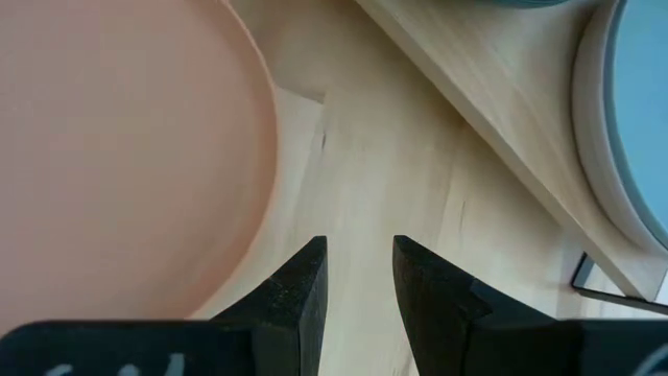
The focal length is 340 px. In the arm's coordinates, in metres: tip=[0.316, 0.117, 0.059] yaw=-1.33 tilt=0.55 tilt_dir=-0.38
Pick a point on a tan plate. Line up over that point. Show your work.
Tan plate: pixel (138, 111)
Where the gripper would land: (305, 235)
Error right in the image ≈ -0.081 m
Error up in the image ≈ 0.058 m
Image right, in the arm's axes = (cos(yaw), sin(yaw)) = (cos(-1.33), sin(-1.33)) = (0.238, -0.971)
Image up, in the arm's axes = (-sin(yaw), cos(yaw)) = (0.971, 0.238)
Move = error right × image right + error up × image up = -0.081 × (0.238, -0.971) + 0.058 × (0.971, 0.238) = (0.037, 0.092) m
Target = tip + move = (0.316, 0.117) + (0.037, 0.092) = (0.353, 0.209) m
Distance to move = √(0.037² + 0.092²) = 0.099 m
Lined up before moving (within 0.02 m)? 0.099 ≥ 0.02, so no
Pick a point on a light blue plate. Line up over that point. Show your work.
Light blue plate: pixel (648, 187)
Where the gripper would land: (305, 235)
Error right in the image ≈ 0.171 m
Error up in the image ≈ 0.027 m
Image right, in the arm's axes = (cos(yaw), sin(yaw)) = (cos(-1.33), sin(-1.33)) = (0.238, -0.971)
Image up, in the arm's axes = (-sin(yaw), cos(yaw)) = (0.971, 0.238)
Move = error right × image right + error up × image up = 0.171 × (0.238, -0.971) + 0.027 × (0.971, 0.238) = (0.067, -0.160) m
Target = tip + move = (0.316, 0.117) + (0.067, -0.160) = (0.383, -0.043) m
Distance to move = √(0.067² + (-0.160)²) = 0.173 m
Lined up before moving (within 0.02 m)? 0.173 ≥ 0.02, so no
